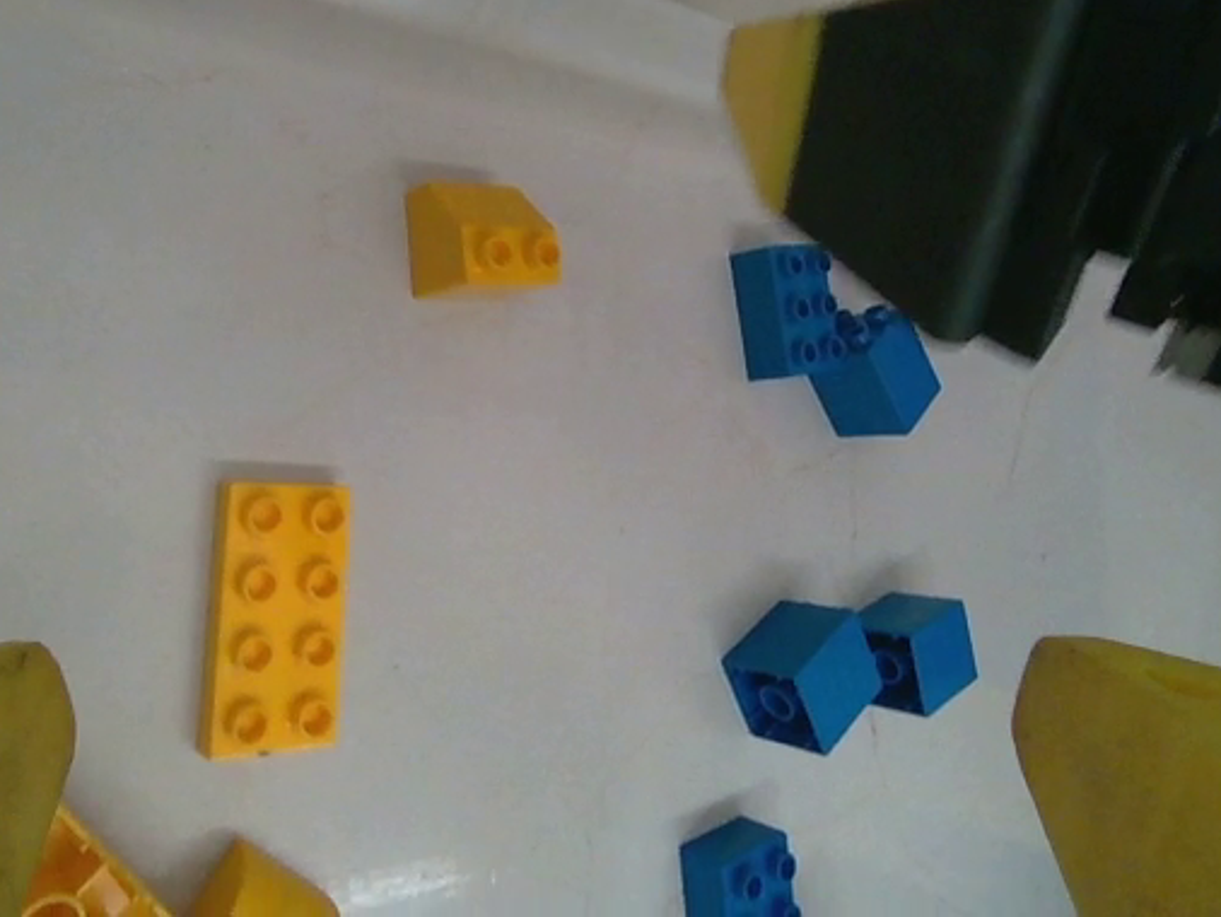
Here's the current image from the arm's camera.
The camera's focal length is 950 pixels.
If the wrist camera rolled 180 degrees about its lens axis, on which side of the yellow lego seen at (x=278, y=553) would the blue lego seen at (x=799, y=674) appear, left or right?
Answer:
left
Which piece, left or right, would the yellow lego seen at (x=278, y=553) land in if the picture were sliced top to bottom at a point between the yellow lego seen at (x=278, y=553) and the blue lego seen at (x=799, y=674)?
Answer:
left
